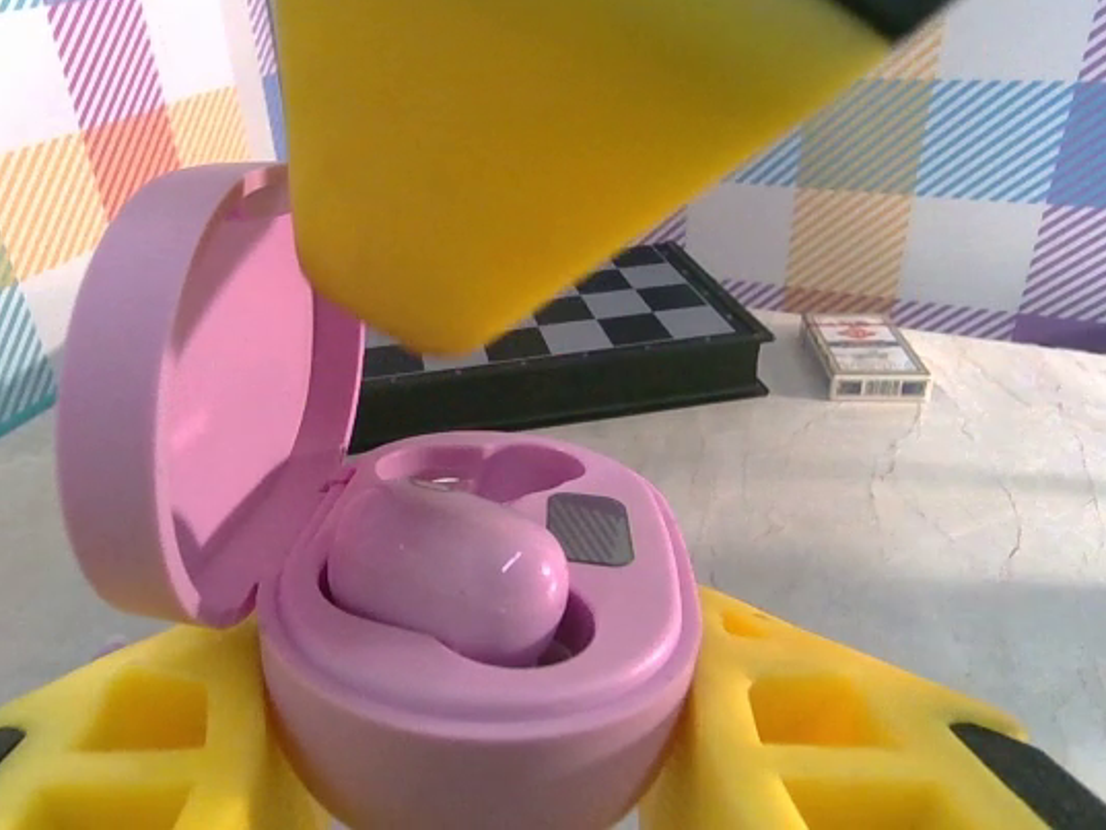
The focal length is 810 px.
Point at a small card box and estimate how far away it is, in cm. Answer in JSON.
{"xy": [863, 359], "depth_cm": 52.0}
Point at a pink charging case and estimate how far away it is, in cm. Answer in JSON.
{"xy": [489, 668], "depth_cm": 6.0}
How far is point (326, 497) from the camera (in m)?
0.087
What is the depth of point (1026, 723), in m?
0.305
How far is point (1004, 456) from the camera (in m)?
0.450
